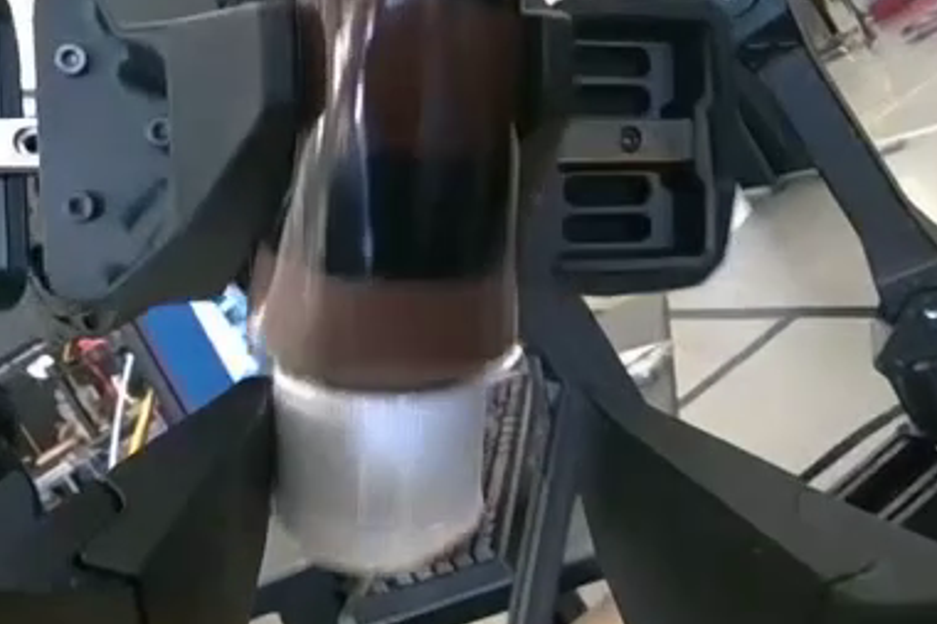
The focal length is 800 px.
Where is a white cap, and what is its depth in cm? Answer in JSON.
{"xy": [383, 472], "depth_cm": 8.8}
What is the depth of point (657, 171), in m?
0.175
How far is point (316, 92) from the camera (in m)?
0.078
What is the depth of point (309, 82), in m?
0.078
